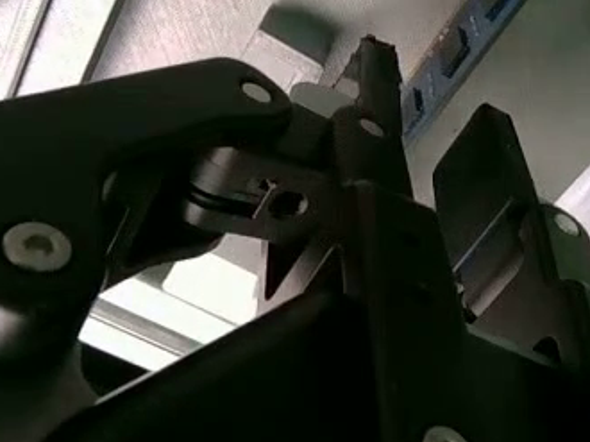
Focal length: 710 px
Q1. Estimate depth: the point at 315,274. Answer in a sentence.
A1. The depth is 101 mm.

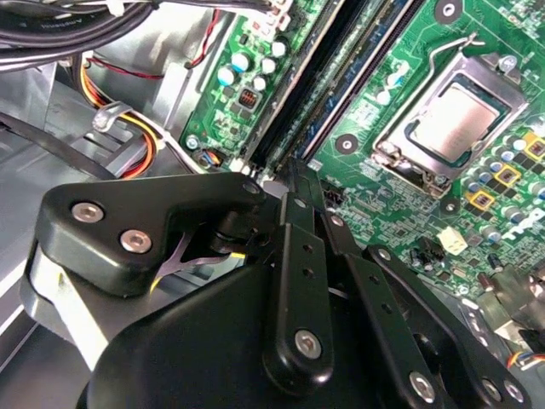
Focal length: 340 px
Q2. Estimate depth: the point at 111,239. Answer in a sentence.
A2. The depth is 74 mm.

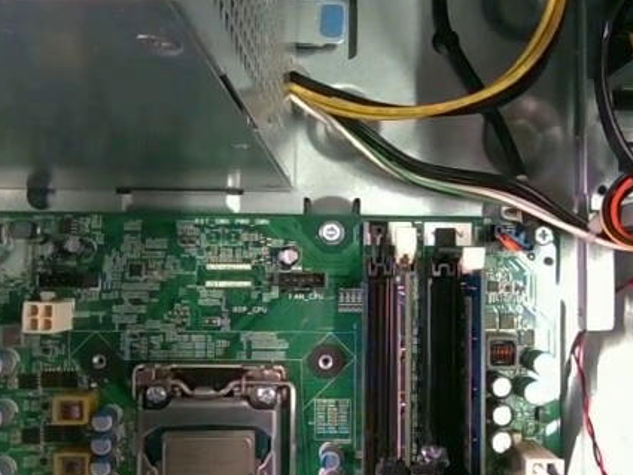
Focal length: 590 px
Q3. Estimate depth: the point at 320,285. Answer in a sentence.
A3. The depth is 200 mm.

